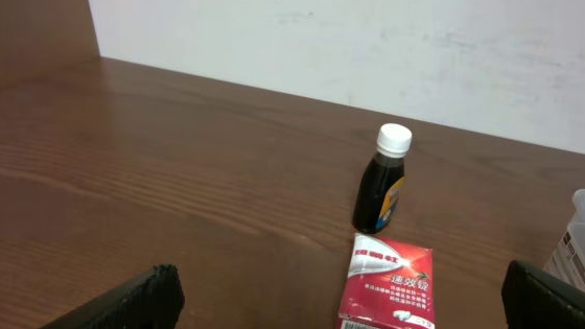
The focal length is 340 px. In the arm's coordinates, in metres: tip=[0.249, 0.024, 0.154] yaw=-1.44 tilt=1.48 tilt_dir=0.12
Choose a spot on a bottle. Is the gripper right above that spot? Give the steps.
Bottle: pixel (381, 181)
Going straight down, the gripper lands: below the image
Error right in the image ≈ 0.061 m
Error up in the image ≈ 0.200 m
Image right, in the arm's axes = (cos(yaw), sin(yaw)) = (cos(-1.44), sin(-1.44)) = (0.130, -0.991)
Image up, in the arm's axes = (-sin(yaw), cos(yaw)) = (0.991, 0.130)
Move = error right * image right + error up * image up = 0.061 * (0.130, -0.991) + 0.200 * (0.991, 0.130) = (0.206, -0.034) m
Target = tip + move = (0.249, 0.024) + (0.206, -0.034) = (0.455, -0.010) m
Length of the move = sqrt(0.206^2 + (-0.034)^2) = 0.209 m
Lined up (within 0.02 m)? 0.209 >= 0.02, so no
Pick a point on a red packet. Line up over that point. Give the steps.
Red packet: pixel (387, 309)
Going straight down, the gripper lands: below the image
Error right in the image ≈ 0.059 m
Error up in the image ≈ 0.085 m
Image right, in the arm's axes = (cos(yaw), sin(yaw)) = (cos(-1.44), sin(-1.44)) = (0.130, -0.991)
Image up, in the arm's axes = (-sin(yaw), cos(yaw)) = (0.991, 0.130)
Move = error right * image right + error up * image up = 0.059 * (0.130, -0.991) + 0.085 * (0.991, 0.130) = (0.092, -0.047) m
Target = tip + move = (0.249, 0.024) + (0.092, -0.047) = (0.341, -0.023) m
Length of the move = sqrt(0.092^2 + (-0.047)^2) = 0.103 m
Lined up already (within 0.02 m)? 0.103 >= 0.02, so no
